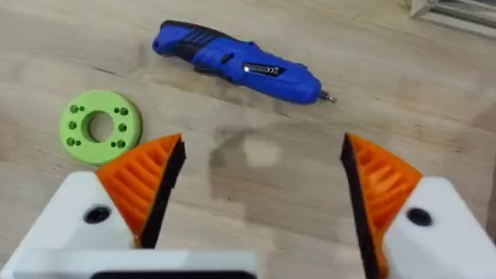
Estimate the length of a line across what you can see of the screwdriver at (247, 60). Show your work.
Real span ≈ 5.5 cm
Edge pixels: (239, 84), (254, 42)
Span in the image = √((254 - 239)² + (84 - 42)²) = 45 px
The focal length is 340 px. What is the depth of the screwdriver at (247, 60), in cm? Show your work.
Depth = focal length · real span / span in the image = 340 · 5.5 / 45 = 41.6 cm
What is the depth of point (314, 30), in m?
0.434
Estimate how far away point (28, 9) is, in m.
0.422
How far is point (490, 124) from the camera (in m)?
0.433
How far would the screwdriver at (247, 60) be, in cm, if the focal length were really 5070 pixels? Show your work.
Depth = focal length · real span / span in the image = 5070 · 5.5 / 45 = 619.7 cm
